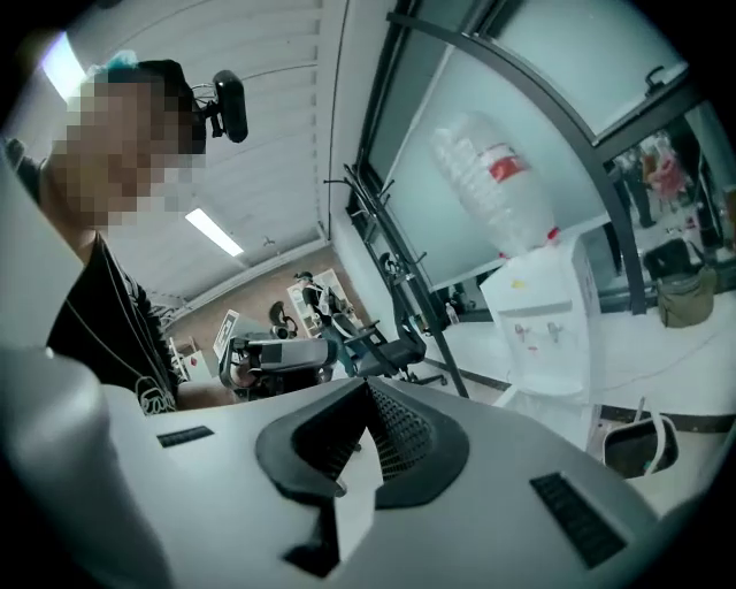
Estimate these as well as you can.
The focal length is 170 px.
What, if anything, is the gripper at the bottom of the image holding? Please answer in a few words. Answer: No object appears to be held
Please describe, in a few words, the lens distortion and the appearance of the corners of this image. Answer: Strong fisheye distortion with dark corners
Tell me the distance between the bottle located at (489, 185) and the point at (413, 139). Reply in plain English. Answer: About 1.19 meters apart.
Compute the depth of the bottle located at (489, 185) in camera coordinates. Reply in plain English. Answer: Somewhere near 0.38 meters.
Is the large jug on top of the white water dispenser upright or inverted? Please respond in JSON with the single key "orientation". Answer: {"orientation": "inverted"}
